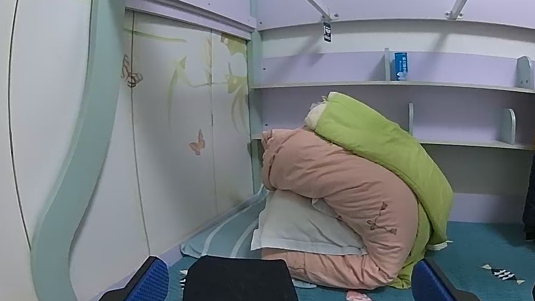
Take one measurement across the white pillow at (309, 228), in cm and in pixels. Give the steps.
Physical span ≈ 15.8 cm
Endpoints: (308, 252), (311, 200)
Span in the image = sqrt((311 - 308)^2 + (252 - 200)^2) = 52 px
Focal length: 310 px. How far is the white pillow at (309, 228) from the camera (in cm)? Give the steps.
Distance from the camera = focal length * physical span / span in the image = 310 * 15.8 / 52 = 94.2 cm
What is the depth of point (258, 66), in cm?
141.1
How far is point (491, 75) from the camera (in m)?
1.067
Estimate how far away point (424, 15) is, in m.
1.095
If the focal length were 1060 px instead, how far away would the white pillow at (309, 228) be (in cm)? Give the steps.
Distance from the camera = focal length * physical span / span in the image = 1060 * 15.8 / 52 = 322.1 cm
